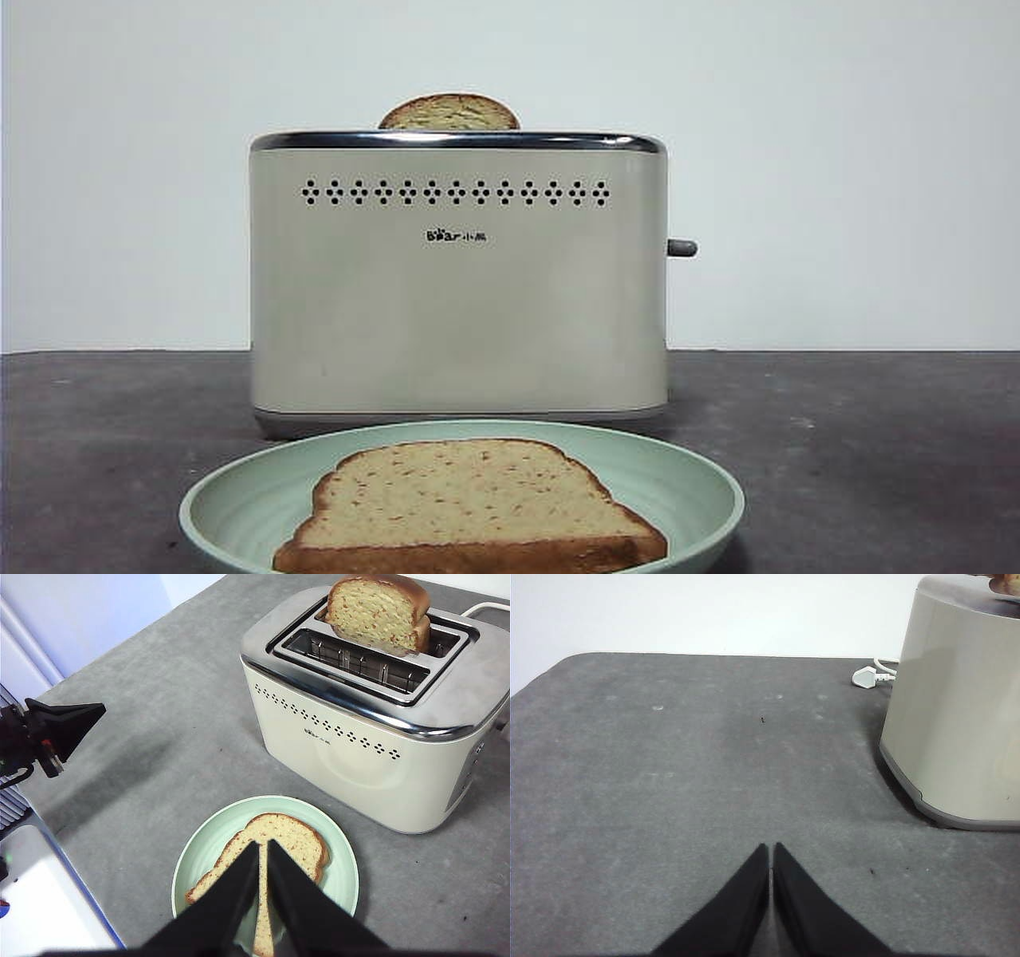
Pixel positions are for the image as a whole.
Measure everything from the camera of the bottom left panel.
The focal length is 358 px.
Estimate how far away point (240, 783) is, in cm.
50.0
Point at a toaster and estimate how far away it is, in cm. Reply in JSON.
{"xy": [351, 742], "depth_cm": 33.0}
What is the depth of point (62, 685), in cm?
72.8
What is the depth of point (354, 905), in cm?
36.6
